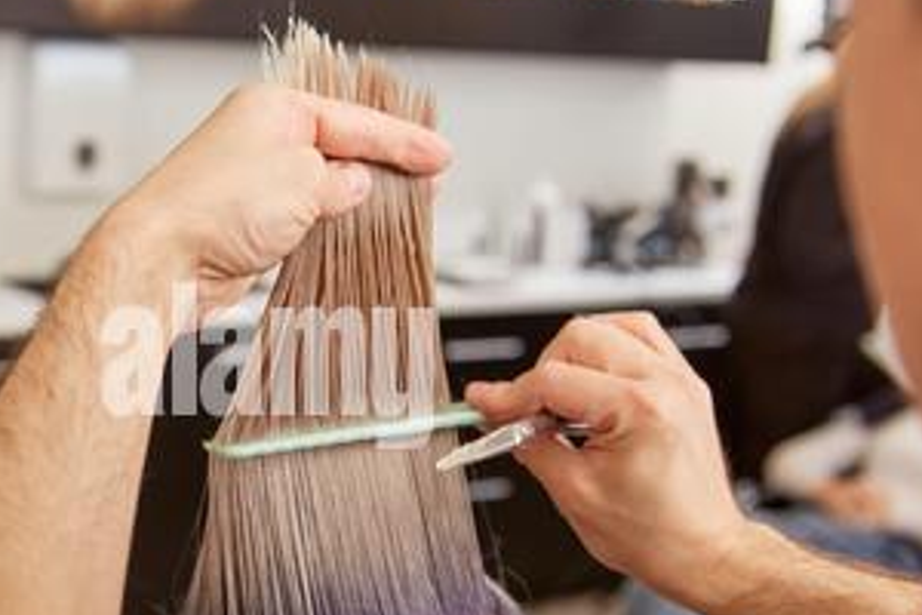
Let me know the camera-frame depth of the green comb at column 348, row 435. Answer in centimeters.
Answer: That's 106.3 cm.
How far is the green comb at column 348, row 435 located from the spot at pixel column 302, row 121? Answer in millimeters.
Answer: Close to 146 mm.
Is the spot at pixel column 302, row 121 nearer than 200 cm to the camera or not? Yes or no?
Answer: Yes.
